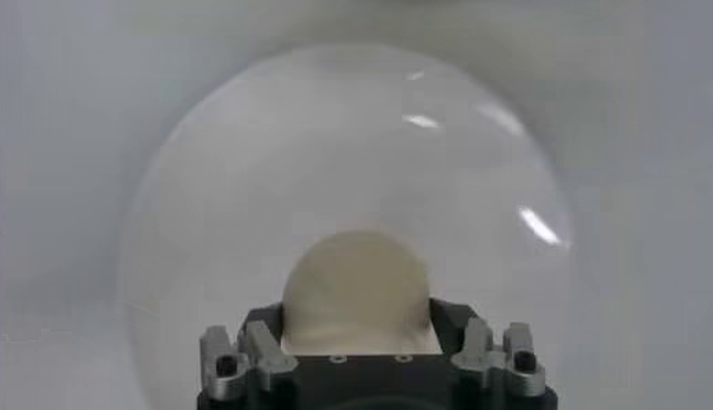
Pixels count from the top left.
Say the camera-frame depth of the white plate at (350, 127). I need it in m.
Looks like 0.313 m.
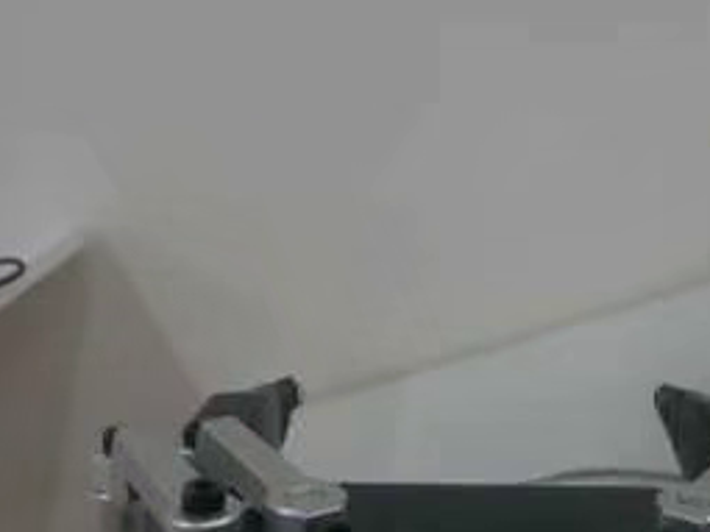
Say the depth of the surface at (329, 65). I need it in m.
Looks like 0.696 m.
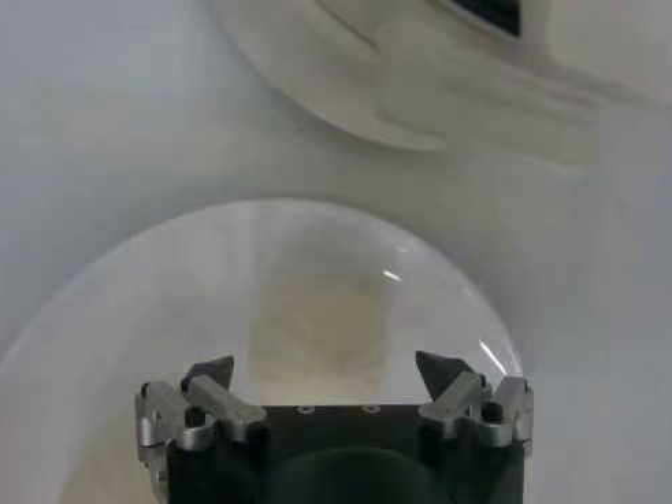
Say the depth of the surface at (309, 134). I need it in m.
Looks like 0.269 m.
